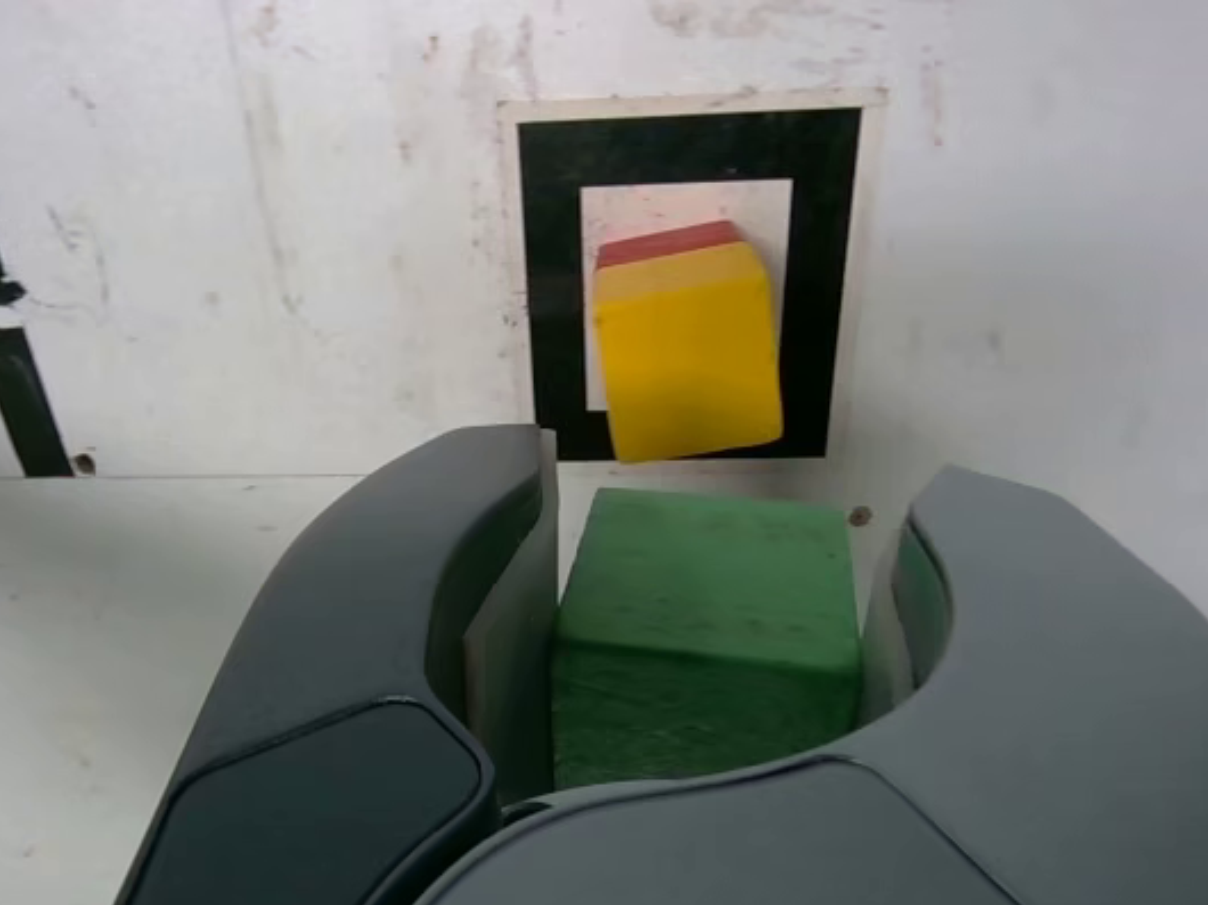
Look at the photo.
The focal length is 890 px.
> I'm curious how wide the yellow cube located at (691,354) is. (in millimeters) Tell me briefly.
About 44 millimeters across.
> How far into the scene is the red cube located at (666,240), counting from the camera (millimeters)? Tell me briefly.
255 millimeters from the camera.
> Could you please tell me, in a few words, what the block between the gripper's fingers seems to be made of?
Painted wood, it seems.
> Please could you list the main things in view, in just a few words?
Gripper fingers, coloured blocks, black square frame marking, scuffed white surface.
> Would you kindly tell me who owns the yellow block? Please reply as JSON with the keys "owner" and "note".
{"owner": null, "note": "The photo can't show who owns the yellow block."}
